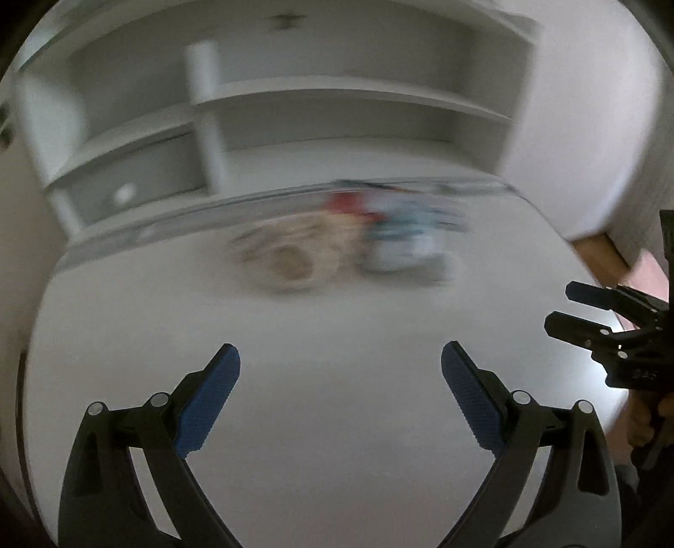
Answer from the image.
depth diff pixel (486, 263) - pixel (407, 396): 9 cm
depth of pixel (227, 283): 21 cm
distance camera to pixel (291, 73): 31 cm
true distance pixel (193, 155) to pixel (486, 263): 36 cm
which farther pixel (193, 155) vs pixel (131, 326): pixel (193, 155)
